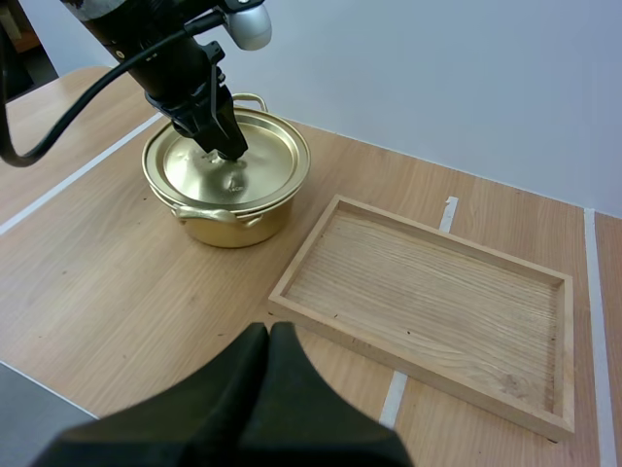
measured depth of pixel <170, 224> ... 428 mm
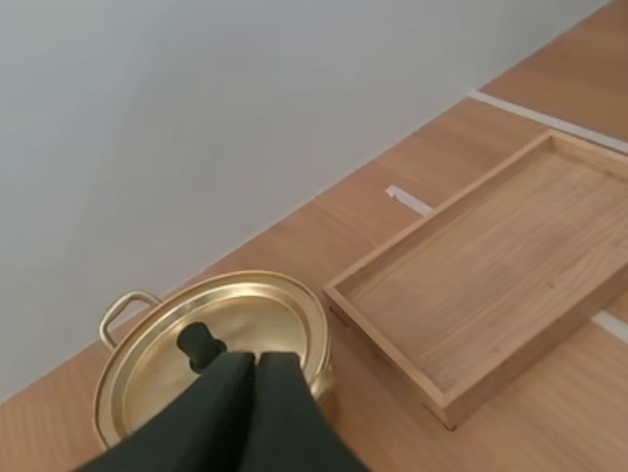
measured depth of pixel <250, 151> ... 608 mm
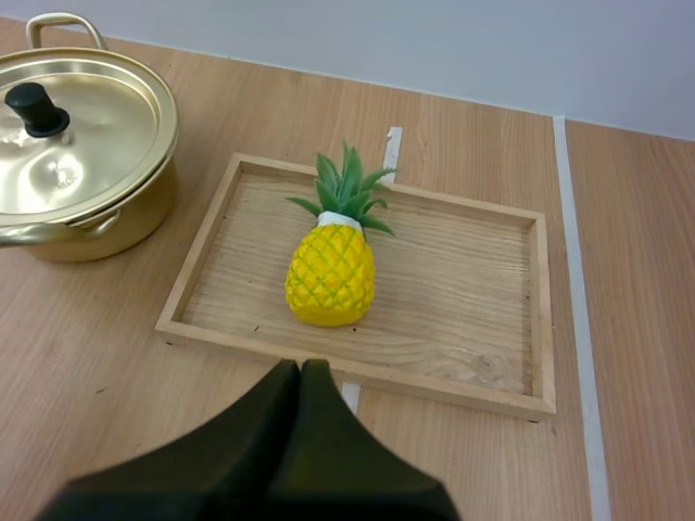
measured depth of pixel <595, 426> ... 283 mm
